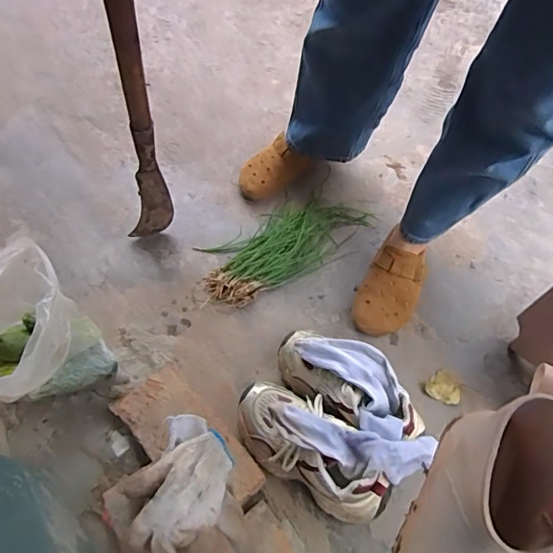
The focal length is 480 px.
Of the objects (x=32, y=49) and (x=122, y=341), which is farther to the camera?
(x=32, y=49)

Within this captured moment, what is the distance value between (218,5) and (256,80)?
0.366 metres

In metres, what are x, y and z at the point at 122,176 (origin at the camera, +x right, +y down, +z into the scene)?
(-0.346, -0.224, 1.056)

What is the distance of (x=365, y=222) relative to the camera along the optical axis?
1014mm

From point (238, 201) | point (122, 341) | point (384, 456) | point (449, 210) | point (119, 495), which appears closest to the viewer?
point (119, 495)

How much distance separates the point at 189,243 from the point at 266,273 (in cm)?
17.6

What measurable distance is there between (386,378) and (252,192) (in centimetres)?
46.9

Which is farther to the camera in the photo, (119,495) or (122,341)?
(122,341)

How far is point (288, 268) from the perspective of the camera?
3.076 feet

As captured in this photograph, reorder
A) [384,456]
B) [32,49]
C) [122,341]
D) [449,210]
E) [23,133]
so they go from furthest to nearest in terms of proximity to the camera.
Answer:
[32,49] > [23,133] > [122,341] > [449,210] > [384,456]

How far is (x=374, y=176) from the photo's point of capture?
1082 mm

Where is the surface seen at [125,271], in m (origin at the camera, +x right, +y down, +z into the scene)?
(-0.297, -0.010, 0.935)

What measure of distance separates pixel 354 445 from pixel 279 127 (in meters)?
0.738

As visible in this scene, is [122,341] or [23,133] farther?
[23,133]

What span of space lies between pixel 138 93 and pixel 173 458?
1.585 ft

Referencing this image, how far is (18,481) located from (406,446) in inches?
19.91

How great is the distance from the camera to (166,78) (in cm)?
123.4

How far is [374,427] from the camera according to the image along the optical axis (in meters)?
0.704

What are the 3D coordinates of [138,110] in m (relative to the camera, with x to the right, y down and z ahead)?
(-0.198, -0.239, 0.675)

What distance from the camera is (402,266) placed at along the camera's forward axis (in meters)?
0.856

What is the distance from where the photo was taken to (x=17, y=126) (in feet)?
3.770

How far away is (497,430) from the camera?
39.0 cm

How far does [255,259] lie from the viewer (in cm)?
92.8
